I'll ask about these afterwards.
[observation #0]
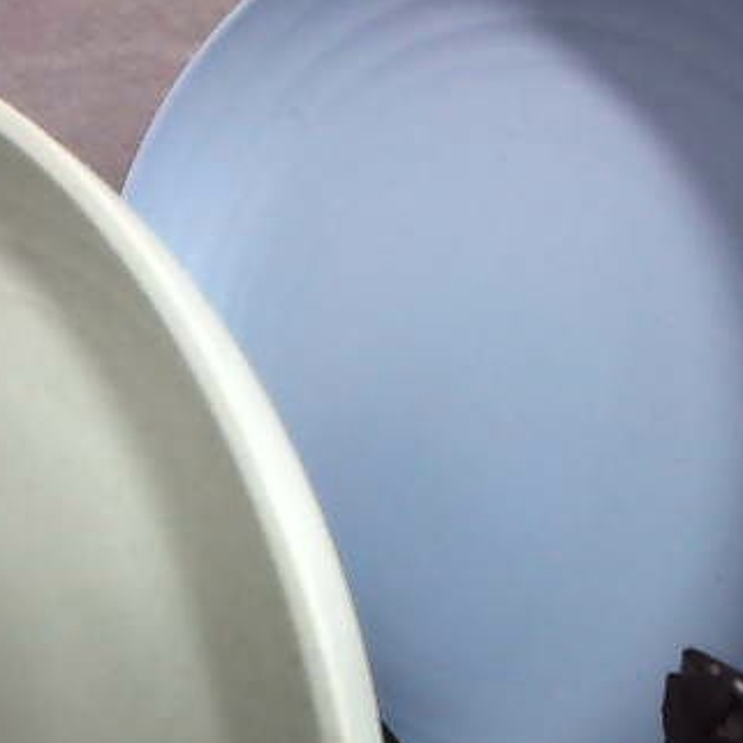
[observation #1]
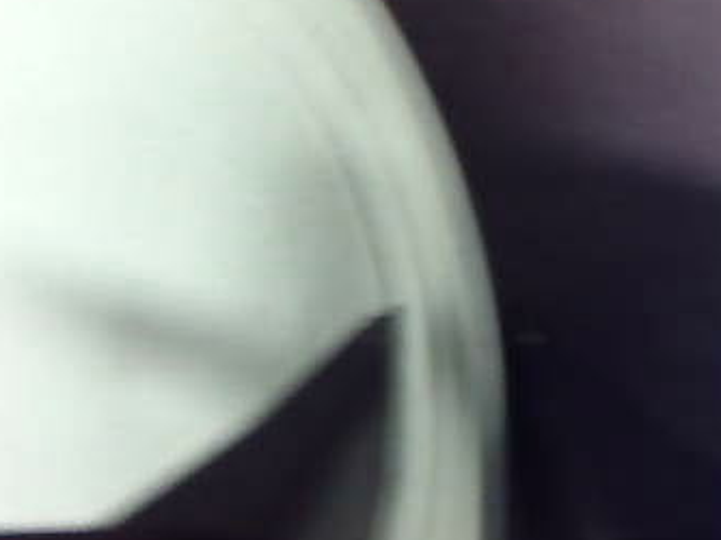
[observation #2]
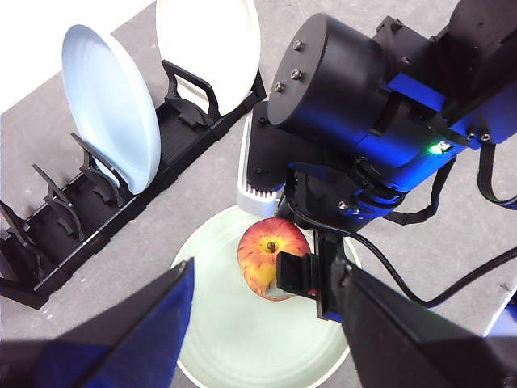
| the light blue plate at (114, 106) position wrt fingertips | Left: 185 millimeters, up: 15 millimeters, forward: 349 millimeters. |
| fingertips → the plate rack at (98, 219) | 396 millimeters. |
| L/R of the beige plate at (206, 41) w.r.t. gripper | Left. |
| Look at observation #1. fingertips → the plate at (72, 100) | 84 millimeters. |
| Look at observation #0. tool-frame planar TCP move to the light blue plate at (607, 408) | Right: 56 millimeters, up: 12 millimeters. |
